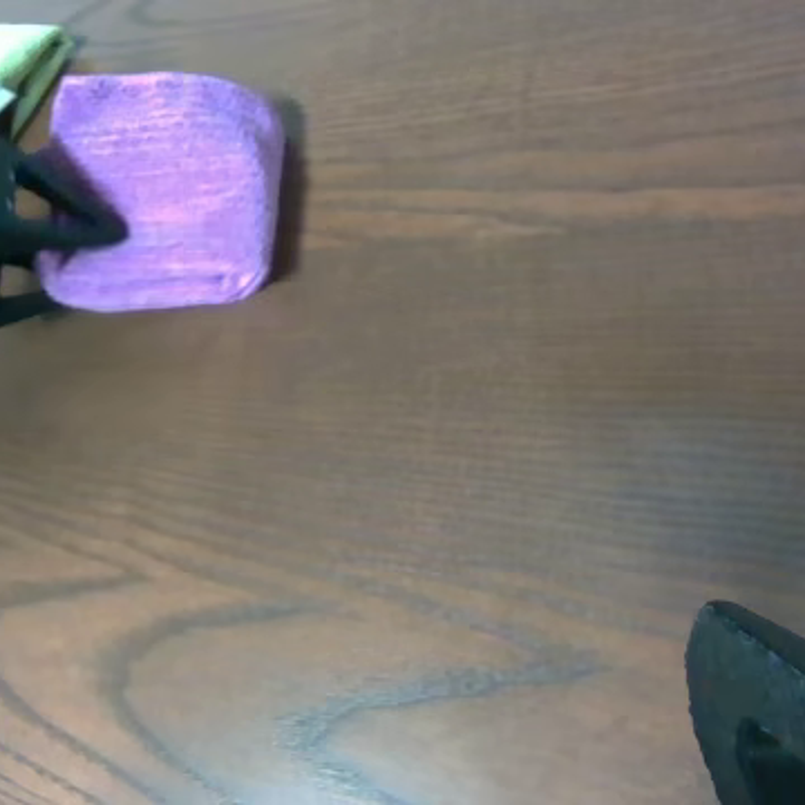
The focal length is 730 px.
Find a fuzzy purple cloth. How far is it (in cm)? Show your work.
Location: (171, 141)
Edge pixels: (152, 306), (173, 74)
Span in pixels = √((173 - 152)² + (306 - 74)²) = 233 px
Actual span ≈ 11.8 cm
Depth = focal length · actual span / span in pixels = 730 · 11.8 / 233 = 37.0 cm
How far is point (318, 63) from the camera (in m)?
0.44
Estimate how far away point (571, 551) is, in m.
0.26
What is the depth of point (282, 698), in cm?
27.8
